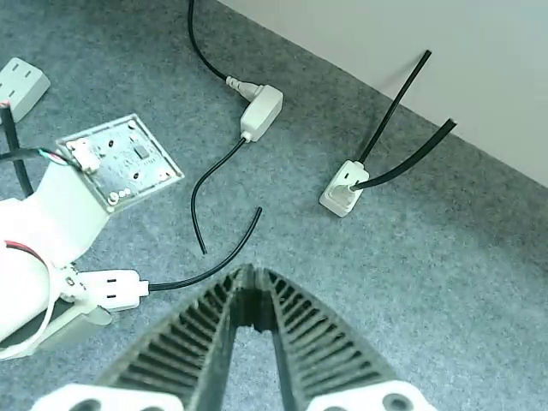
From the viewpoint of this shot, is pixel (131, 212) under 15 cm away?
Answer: No
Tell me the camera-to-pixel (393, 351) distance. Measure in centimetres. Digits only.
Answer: 34.3
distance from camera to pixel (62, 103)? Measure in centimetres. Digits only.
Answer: 34.7
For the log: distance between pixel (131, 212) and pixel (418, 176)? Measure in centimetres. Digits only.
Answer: 28.1
